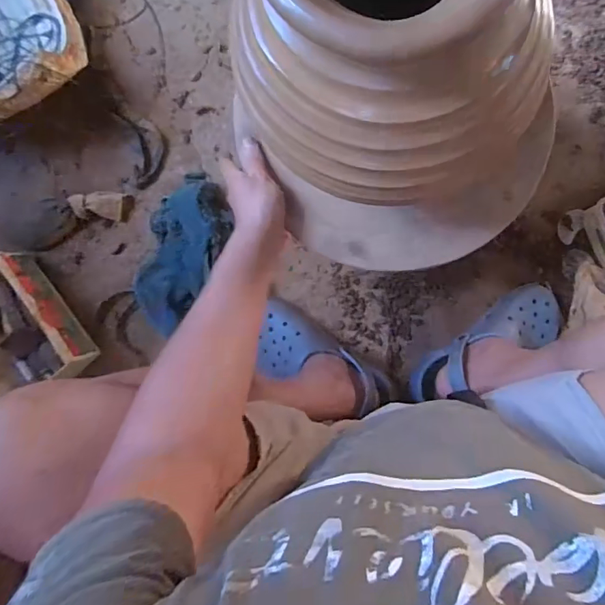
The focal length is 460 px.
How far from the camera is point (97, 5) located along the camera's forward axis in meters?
0.876

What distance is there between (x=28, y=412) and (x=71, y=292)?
48.9cm

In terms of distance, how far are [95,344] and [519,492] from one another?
0.771m

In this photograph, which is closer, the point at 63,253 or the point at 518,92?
the point at 518,92

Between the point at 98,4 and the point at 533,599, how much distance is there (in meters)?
1.087

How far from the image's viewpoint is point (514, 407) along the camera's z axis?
19.57 inches

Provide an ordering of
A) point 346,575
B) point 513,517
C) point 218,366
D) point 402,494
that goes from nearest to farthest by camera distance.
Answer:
point 346,575, point 513,517, point 402,494, point 218,366

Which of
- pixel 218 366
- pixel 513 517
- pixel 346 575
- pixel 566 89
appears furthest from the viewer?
pixel 566 89

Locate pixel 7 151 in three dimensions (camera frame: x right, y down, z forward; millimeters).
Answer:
(-544, -299, 936)

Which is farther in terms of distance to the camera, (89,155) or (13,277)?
(89,155)

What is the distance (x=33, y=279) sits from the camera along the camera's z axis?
88.7cm

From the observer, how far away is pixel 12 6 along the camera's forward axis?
85.6cm

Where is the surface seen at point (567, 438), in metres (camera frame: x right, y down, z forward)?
(0.256, 0.125, 0.441)

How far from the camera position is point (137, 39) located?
868mm

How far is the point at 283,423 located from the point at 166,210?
44.9 centimetres

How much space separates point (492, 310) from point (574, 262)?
6.81 inches

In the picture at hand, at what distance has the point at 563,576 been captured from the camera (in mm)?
240

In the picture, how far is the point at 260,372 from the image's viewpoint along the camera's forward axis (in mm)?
816

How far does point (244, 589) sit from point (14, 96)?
0.801 m

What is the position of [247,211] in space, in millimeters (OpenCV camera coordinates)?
(-57, -109, 530)

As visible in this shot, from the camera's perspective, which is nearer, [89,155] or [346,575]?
[346,575]

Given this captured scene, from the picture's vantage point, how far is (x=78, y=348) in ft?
2.871

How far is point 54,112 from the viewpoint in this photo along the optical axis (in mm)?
926
